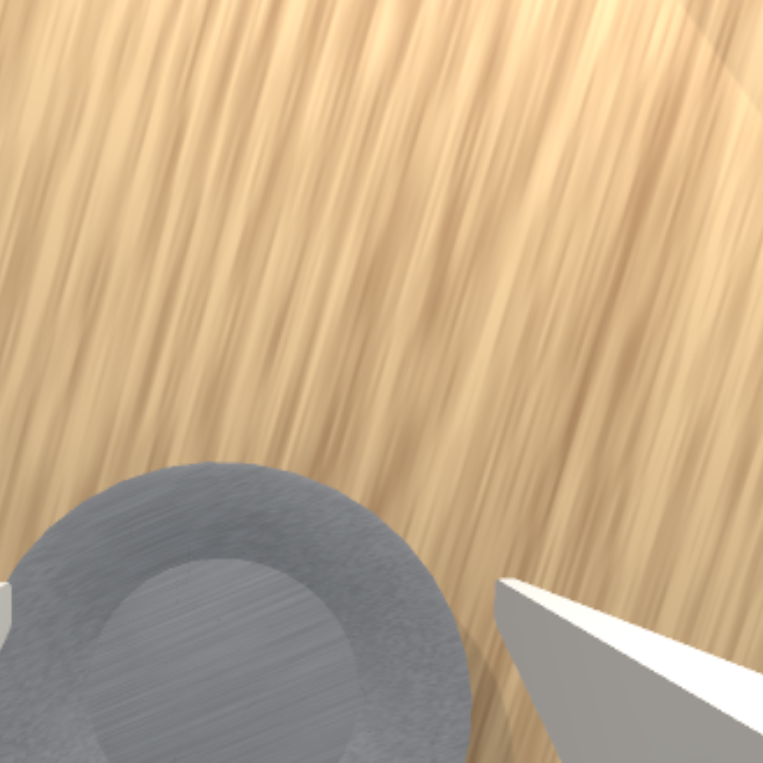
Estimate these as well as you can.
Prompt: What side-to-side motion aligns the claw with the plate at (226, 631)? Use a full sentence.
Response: Compared with the fingertips, the plate sits off to the side by 10 millimeters to the left.

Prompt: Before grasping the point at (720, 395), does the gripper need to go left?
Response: nope

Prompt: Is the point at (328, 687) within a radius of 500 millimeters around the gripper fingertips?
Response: yep

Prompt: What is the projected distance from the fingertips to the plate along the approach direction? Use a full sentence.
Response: The axial distance from the jaws to the plate is 203 millimeters.

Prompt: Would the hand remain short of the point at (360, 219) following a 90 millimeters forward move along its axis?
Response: yep

